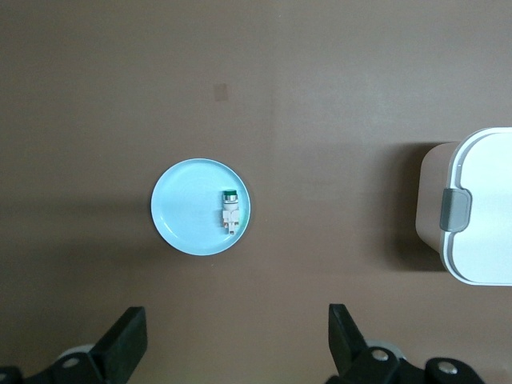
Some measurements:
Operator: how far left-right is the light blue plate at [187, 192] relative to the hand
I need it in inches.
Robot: left 4.9 in
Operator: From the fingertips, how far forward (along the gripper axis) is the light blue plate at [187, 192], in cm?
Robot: 42.7 cm
